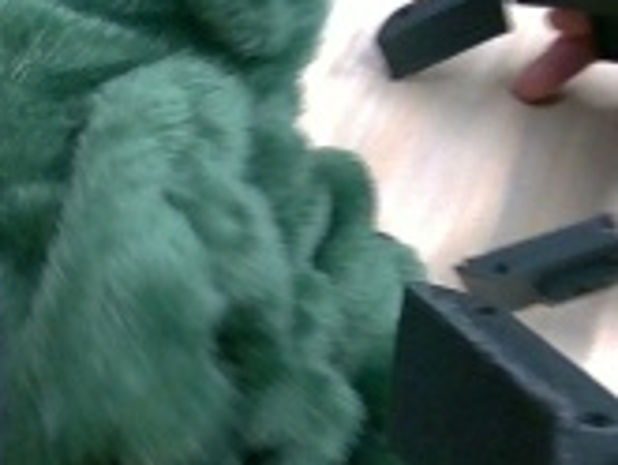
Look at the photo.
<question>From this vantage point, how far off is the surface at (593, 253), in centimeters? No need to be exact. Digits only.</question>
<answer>22</answer>
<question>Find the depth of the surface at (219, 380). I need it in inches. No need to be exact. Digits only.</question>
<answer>5</answer>
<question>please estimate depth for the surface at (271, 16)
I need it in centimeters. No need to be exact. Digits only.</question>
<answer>17</answer>
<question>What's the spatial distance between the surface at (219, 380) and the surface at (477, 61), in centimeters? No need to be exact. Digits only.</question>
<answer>21</answer>
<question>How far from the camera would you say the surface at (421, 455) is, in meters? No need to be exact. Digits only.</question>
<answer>0.10</answer>
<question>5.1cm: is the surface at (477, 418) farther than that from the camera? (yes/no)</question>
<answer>Yes.</answer>
